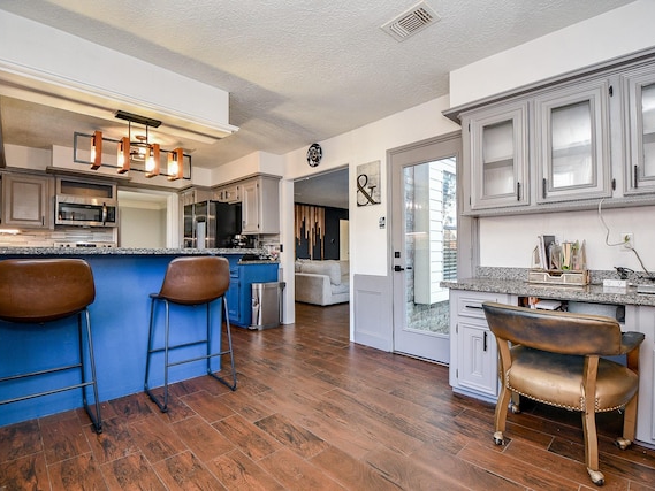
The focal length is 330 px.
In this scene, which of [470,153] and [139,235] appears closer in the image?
[470,153]

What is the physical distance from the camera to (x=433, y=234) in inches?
130

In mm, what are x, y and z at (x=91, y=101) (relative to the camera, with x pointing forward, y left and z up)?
(2588, 1782, 1089)

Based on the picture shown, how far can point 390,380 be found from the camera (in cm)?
277

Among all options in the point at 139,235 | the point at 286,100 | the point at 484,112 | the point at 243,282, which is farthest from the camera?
the point at 139,235

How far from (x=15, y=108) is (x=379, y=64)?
3665mm

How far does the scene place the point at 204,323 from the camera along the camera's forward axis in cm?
296

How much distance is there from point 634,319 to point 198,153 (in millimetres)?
5362

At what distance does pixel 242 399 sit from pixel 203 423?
37 centimetres

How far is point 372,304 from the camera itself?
148 inches

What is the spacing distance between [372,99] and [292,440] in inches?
117

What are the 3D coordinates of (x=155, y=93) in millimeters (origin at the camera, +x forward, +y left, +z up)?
(2791, 1406, 1249)

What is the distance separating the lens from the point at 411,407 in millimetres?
2271

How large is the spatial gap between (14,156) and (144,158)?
2466mm

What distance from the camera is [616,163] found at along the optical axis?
199 centimetres

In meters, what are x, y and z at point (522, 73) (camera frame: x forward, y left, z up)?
(2.35, -1.41, 1.25)

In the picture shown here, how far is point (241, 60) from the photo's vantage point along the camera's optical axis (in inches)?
104

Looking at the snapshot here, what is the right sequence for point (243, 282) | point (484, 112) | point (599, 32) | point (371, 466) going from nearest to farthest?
point (371, 466), point (599, 32), point (484, 112), point (243, 282)

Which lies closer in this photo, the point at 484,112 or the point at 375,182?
the point at 484,112

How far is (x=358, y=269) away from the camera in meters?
3.90

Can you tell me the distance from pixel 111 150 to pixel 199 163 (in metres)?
1.29

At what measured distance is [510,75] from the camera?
2.41 meters
